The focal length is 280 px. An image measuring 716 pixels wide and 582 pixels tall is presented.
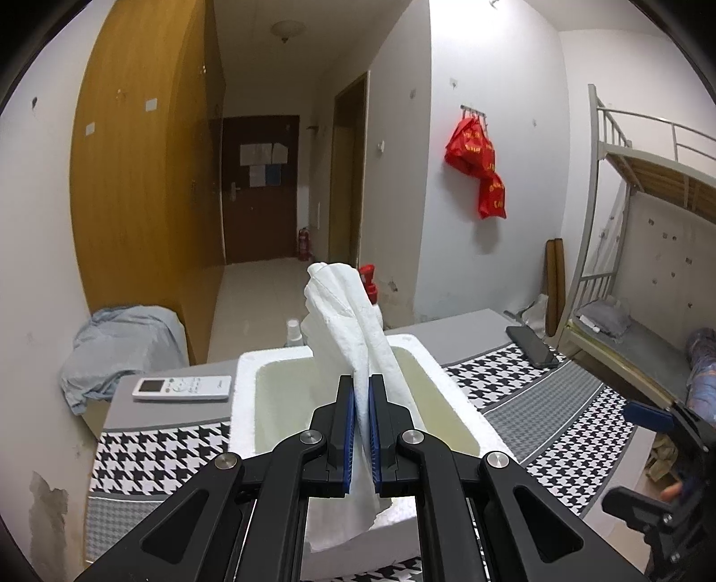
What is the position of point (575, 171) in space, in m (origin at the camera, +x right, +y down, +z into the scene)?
(1.904, -1.238, 1.637)

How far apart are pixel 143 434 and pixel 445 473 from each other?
0.44 m

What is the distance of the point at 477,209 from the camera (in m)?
1.48

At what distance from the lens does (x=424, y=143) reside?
1237 mm

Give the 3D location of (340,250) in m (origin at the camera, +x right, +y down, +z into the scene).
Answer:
(-0.207, -0.655, 2.875)

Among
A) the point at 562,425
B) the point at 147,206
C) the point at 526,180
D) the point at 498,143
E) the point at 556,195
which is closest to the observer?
the point at 562,425

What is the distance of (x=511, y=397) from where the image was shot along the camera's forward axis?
417mm

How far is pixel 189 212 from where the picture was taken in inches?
55.92

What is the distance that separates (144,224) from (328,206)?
81.79 inches

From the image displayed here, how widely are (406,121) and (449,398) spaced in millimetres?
1655

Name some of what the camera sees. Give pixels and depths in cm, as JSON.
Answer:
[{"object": "white tissue", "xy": [354, 323], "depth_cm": 13.5}]

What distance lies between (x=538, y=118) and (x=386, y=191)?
1381 mm

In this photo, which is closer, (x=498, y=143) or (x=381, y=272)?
(x=498, y=143)

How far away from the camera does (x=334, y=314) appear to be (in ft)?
0.45

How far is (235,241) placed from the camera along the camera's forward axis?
11.268ft

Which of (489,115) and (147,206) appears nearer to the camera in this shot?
(147,206)

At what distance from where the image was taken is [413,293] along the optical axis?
1581 millimetres

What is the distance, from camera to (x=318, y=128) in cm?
279.8
